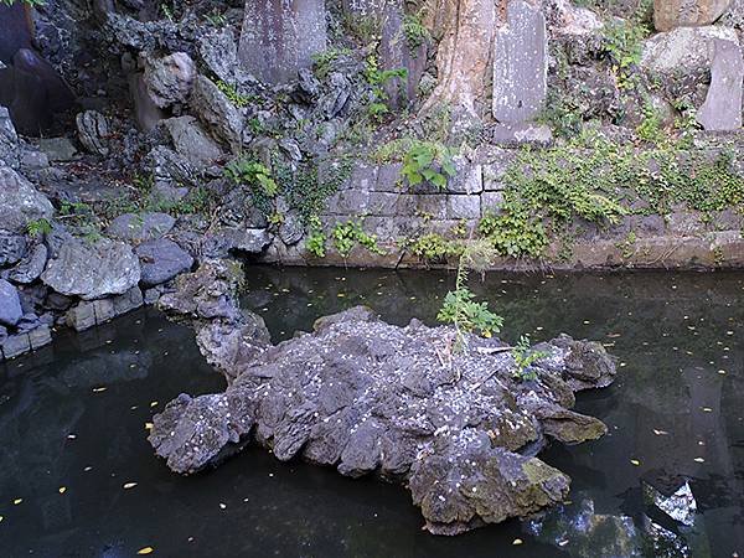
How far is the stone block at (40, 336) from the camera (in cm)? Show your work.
Opposite edges: (29, 341), (51, 330)
True size ≈ 27.0 cm
Size in pixels = √((51 − 29)² + (341 − 330)²) = 25 px
Focal length ≈ 630 px
Distance = focal length × true size ÷ size in pixels = 630 × 27.0 ÷ 25 = 680.4 cm
